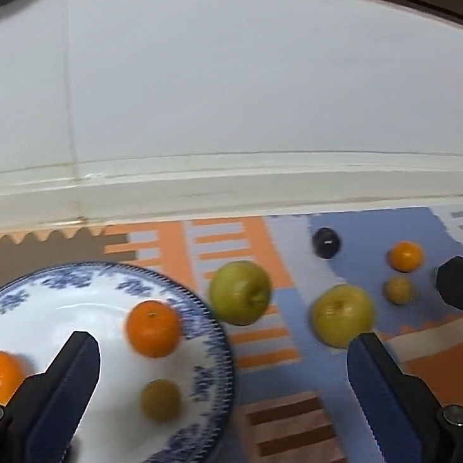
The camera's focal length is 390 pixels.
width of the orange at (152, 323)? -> 4 cm
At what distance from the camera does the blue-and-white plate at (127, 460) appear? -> 20 cm
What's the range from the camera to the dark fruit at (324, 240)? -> 37 cm
